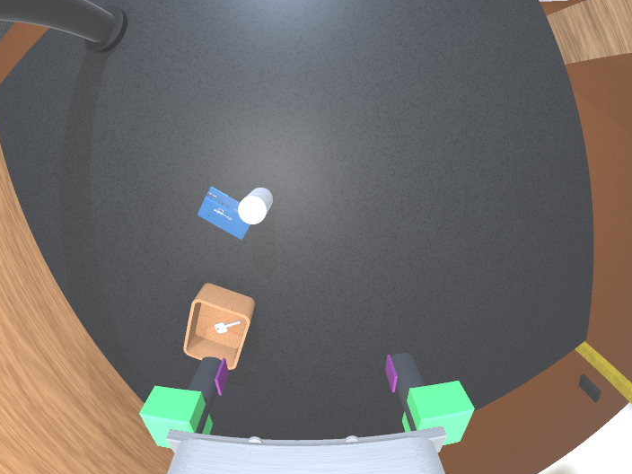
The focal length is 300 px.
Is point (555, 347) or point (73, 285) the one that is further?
point (555, 347)

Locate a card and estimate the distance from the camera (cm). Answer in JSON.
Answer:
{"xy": [223, 213], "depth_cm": 46.9}

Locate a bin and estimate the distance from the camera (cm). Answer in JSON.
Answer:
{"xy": [210, 316], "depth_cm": 52.1}

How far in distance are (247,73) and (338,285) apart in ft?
1.248

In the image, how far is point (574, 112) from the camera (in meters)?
0.432

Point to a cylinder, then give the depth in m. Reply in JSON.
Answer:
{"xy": [255, 206], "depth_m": 0.383}

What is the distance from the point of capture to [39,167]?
421 mm

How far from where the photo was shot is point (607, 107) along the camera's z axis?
3.576 ft

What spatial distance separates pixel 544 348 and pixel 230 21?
1.003 m

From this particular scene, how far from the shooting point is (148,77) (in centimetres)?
39.7

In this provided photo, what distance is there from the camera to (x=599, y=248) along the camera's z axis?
1353 millimetres

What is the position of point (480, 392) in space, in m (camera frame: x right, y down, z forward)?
(0.425, 0.402, 0.628)

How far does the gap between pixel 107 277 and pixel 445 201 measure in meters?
0.649

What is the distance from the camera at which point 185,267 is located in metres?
0.495

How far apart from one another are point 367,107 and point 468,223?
0.875ft

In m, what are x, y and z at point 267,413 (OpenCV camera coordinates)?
(-0.110, 0.404, 0.606)

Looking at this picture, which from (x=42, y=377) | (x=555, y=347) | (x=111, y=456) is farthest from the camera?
(x=555, y=347)

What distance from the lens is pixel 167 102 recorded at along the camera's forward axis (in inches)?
16.25

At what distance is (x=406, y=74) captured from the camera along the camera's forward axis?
0.416 m

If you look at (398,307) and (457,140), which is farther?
(398,307)
